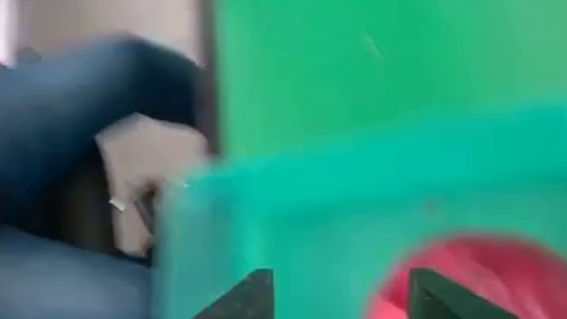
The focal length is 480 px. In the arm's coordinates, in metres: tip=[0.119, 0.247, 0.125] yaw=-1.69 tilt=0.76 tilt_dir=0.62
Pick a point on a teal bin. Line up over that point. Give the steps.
Teal bin: at (318, 214)
Spot straight below the gripper: (480, 288)
Gap right in the image: about -0.079 m
Gap up in the image: about 0.039 m
Image right, in the arm's axes = (cos(yaw), sin(yaw)) = (cos(-1.69), sin(-1.69)) = (-0.119, -0.993)
Image up, in the arm's axes = (-sin(yaw), cos(yaw)) = (0.993, -0.119)
Move = gap right * image right + gap up * image up = -0.079 * (-0.119, -0.993) + 0.039 * (0.993, -0.119) = (0.048, 0.074) m
New position = tip + move = (0.119, 0.247) + (0.048, 0.074) = (0.167, 0.321) m
Length of the move = sqrt(0.048^2 + 0.074^2) = 0.088 m
Lined up before the move (within 0.02 m)? 0.088 >= 0.02, so no
